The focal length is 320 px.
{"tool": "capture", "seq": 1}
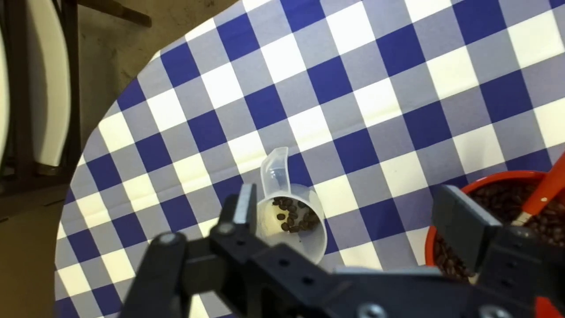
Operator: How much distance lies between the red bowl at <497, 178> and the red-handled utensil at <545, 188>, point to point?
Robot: around 37 mm
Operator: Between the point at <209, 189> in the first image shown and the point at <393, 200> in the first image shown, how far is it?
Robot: around 227 mm
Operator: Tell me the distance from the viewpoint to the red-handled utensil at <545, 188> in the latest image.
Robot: around 286 mm
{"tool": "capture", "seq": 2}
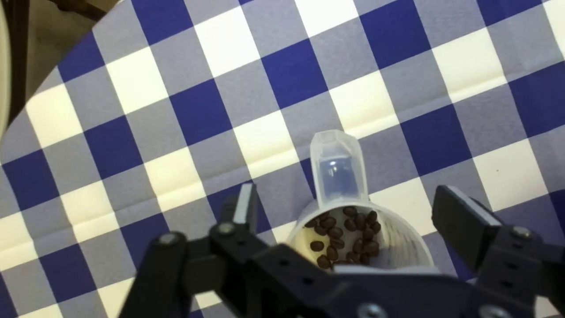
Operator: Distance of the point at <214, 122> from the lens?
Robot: around 263 mm
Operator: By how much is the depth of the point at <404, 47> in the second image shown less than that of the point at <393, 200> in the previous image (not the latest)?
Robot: 132 mm
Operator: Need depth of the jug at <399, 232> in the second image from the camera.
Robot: around 244 mm
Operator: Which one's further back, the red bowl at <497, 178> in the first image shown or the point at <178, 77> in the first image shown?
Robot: the point at <178, 77> in the first image shown
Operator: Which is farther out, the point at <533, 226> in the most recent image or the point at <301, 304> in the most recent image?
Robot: the point at <533, 226> in the most recent image
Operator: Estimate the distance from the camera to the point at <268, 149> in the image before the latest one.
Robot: around 396 mm
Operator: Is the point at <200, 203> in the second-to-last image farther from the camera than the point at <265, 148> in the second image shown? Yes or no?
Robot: yes
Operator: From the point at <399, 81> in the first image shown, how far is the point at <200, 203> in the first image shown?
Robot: around 285 mm
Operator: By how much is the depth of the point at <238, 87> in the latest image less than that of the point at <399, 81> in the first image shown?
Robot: 96 mm
